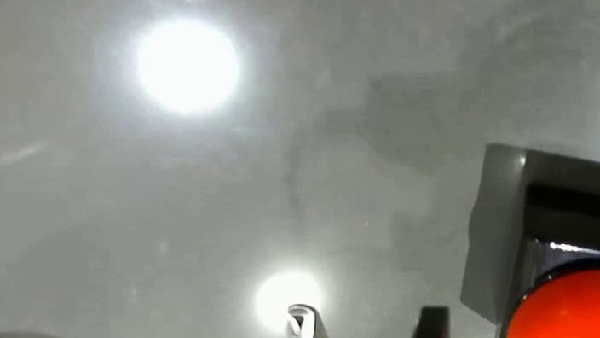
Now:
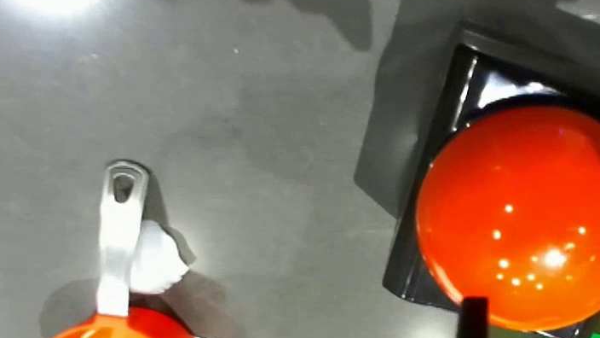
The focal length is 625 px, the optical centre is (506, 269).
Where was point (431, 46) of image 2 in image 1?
[508, 201]
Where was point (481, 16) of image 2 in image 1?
[543, 177]
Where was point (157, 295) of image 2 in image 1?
out of view
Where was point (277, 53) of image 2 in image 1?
[396, 220]
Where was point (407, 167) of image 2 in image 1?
[500, 287]
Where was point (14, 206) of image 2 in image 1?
out of view
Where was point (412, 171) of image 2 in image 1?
[504, 290]
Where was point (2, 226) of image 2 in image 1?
out of view
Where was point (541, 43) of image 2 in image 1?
[594, 188]
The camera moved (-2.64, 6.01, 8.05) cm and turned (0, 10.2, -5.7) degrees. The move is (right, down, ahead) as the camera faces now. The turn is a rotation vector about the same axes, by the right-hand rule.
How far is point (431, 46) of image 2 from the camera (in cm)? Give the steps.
Same point in image 1: (508, 201)
Lens distortion: small
With the camera's turn undone = (508, 201) rotated by (0, -10.2, 5.7) degrees = (403, 195)
Shift in y = 195 − 46 = 149 px
Pixels from centre = 195 − 269 = -74 px
Depth = (focal length × move down − pixels from centre × move ahead) ÷ shift = (625 × 6.01 − (-74) × 8.05) ÷ 149 = (3756.25 − (-595.7)) ÷ 149 = 4351.95 ÷ 149 = 29.2 cm
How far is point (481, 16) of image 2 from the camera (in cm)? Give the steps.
Same point in image 1: (543, 177)
Lens distortion: small
With the camera's turn undone = (543, 177) rotated by (0, -10.2, 5.7) degrees = (441, 175)
Shift in y = 175 − 16 = 159 px
Pixels from centre = 175 − 269 = -94 px
Depth = (focal length × move down − pixels from centre × move ahead) ÷ shift = (625 × 6.01 − (-94) × 8.05) ÷ 159 = (3756.25 − (-756.7)) ÷ 159 = 4512.95 ÷ 159 = 28.4 cm
